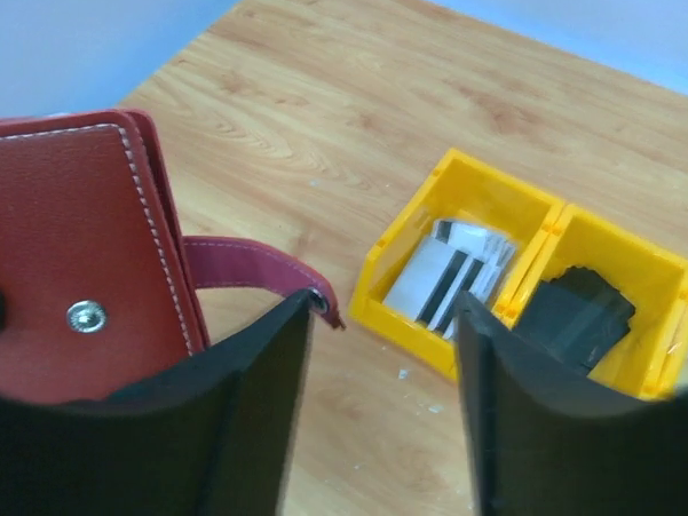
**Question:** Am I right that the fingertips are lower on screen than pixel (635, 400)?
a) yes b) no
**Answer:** b) no

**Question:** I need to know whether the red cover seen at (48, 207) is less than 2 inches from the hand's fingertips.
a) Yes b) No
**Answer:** b) No

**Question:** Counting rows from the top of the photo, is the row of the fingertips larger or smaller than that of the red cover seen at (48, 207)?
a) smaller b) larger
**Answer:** b) larger

